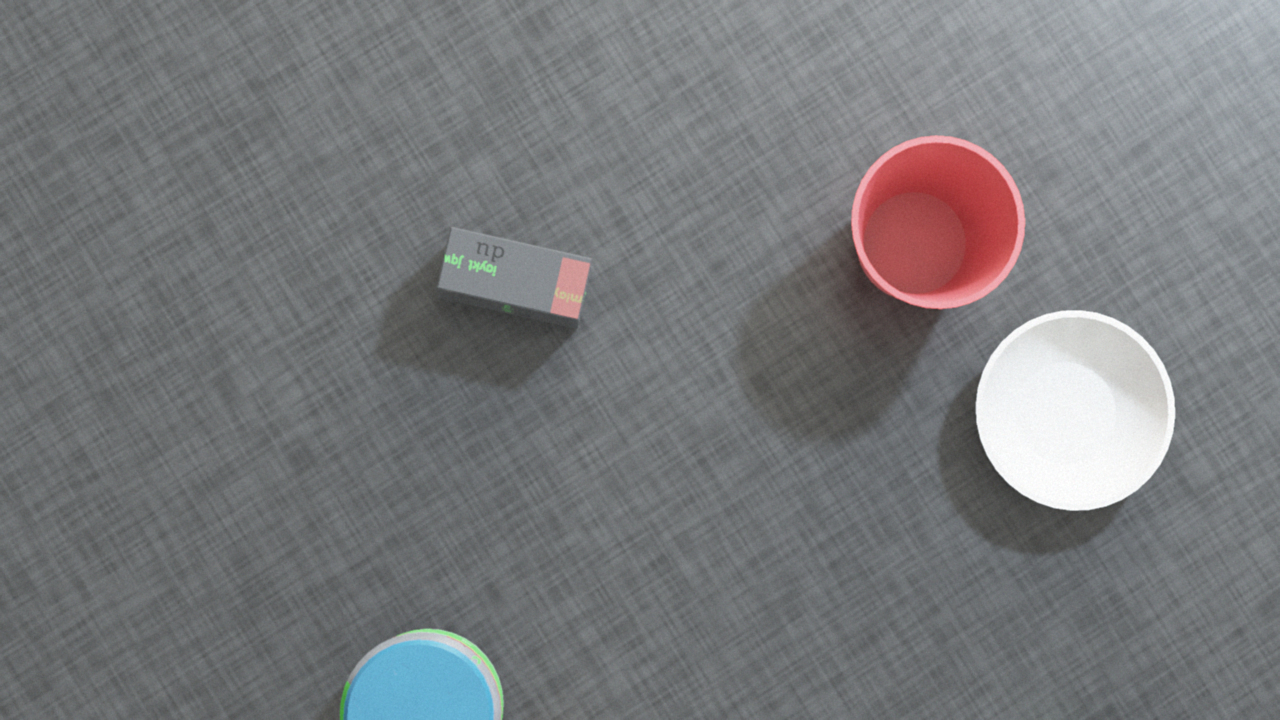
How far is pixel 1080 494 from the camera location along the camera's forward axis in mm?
1375

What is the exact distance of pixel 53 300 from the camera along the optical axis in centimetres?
138.4

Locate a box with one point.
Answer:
(514, 277)

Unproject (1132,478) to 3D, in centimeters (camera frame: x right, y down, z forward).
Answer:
(25.1, 6.0, 137.1)

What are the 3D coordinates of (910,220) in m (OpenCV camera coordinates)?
(0.141, -0.073, 1.399)

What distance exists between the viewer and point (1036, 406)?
1.394 meters

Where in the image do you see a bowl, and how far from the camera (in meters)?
[1075, 410], 1.395 meters

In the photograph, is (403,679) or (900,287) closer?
(403,679)

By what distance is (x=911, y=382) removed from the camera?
4.583ft

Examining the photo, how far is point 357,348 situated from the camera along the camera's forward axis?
4.553 feet

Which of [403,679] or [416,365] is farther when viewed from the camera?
[416,365]

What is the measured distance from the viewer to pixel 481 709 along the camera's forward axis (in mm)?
1263

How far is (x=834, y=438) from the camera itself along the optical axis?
1.393 m

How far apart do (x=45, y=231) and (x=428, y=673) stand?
0.322 metres

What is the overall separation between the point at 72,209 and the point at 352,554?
23.0 centimetres

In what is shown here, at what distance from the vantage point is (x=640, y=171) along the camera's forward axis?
55.14 inches

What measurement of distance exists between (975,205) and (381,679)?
1.268ft

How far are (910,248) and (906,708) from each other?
23.8 centimetres
